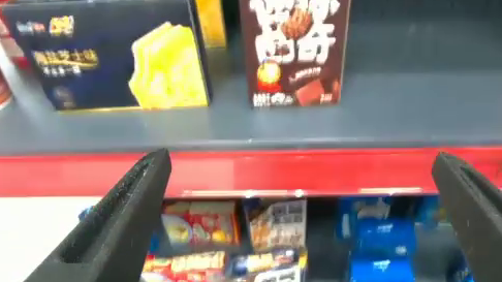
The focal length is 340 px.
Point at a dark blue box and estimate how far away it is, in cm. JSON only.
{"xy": [114, 53], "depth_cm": 28.7}
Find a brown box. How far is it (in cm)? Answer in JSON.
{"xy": [293, 48], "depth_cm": 28.2}
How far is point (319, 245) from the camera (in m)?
0.666
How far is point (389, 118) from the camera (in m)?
0.307
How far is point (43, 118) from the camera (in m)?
0.325
